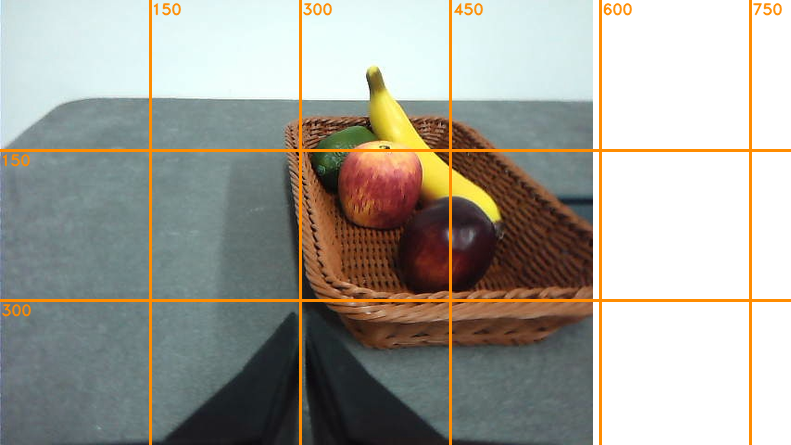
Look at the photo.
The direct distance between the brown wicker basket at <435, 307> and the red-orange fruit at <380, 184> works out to 0.136 meters.
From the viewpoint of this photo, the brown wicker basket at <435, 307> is 0.215 meters away.
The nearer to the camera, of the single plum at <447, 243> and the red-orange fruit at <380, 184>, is the single plum.
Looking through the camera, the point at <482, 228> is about 0.270 meters away.
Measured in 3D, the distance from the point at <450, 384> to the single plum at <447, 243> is 0.084 meters.
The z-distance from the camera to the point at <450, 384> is 0.249 meters.
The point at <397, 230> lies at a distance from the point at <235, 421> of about 0.310 meters.
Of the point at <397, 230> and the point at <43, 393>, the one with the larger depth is the point at <397, 230>.
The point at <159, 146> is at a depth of 0.526 meters.
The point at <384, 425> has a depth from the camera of 0.070 meters.
